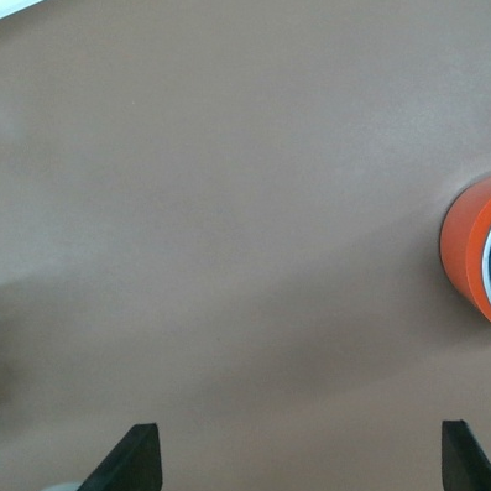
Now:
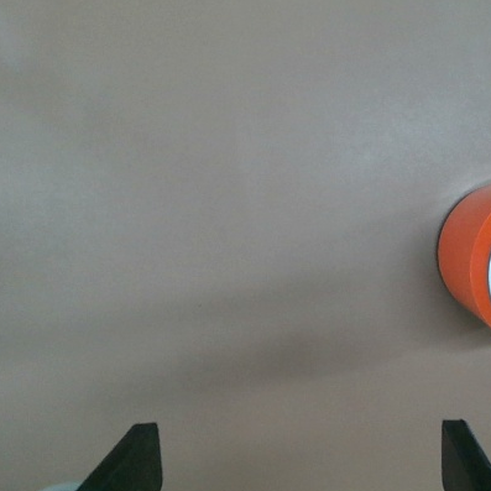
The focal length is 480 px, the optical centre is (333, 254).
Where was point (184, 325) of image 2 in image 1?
[207, 359]
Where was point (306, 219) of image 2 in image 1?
[306, 240]
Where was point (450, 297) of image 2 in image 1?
[461, 296]
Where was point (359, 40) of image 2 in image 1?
[330, 58]
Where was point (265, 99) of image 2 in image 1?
[249, 131]
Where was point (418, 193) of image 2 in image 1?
[412, 198]
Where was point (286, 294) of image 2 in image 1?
[299, 316]
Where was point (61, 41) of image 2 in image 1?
[51, 108]
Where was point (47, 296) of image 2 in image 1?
[76, 348]
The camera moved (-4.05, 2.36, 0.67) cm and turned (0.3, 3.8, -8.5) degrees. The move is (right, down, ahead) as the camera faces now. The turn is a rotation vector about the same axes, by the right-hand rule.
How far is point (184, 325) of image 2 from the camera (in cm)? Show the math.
Same point in image 1: (207, 359)
Lens distortion: small
With the camera's turn undone = (207, 359) rotated by (-0.3, -3.8, 8.5) degrees = (157, 341)
Parallax in x = 157 − 184 = -27 px
Pixels from centre = 157 − 333 = -176 px
Depth = (focal length × move right − pixels from centre × move ahead) / parallax = (480 × (-4.05) − (-176) × 0.67) / (-27) = (-1944 − (-117.92)) / (-27) = -1826.08 / (-27) = 67.6 cm
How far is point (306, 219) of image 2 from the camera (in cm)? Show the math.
Same point in image 1: (306, 240)
Lens distortion: small
With the camera's turn undone = (306, 240) rotated by (-0.3, -3.8, 8.5) degrees = (276, 236)
Parallax in x = 276 − 306 = -30 px
Pixels from centre = 276 − 333 = -57 px
Depth = (focal length × move right − pixels from centre × move ahead) / parallax = (480 × (-4.05) − (-57) × 0.67) / (-30) = (-1944 − (-38.19)) / (-30) = -1905.81 / (-30) = 63.5 cm
